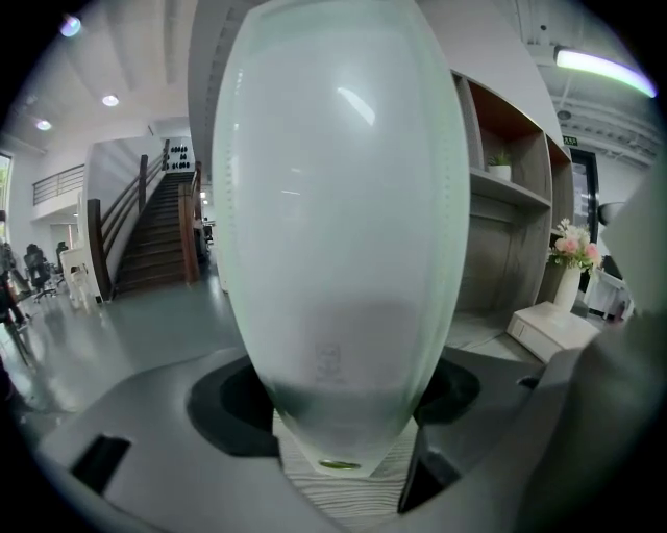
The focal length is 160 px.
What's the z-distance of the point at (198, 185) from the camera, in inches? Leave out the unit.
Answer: 97.1
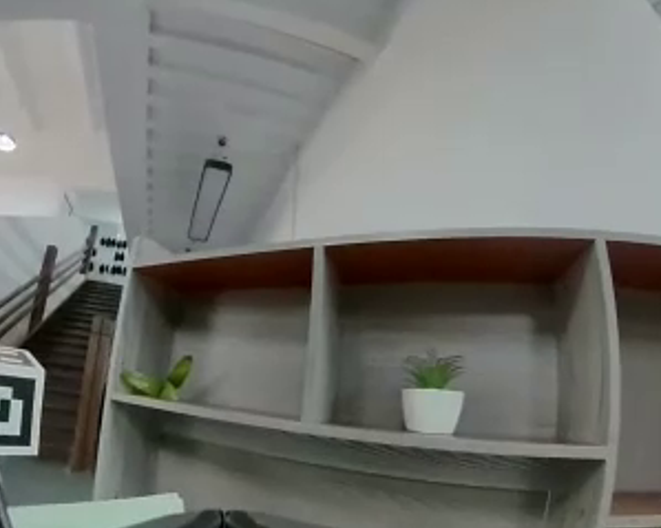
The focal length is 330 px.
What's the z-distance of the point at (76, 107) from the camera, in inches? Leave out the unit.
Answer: 120.0
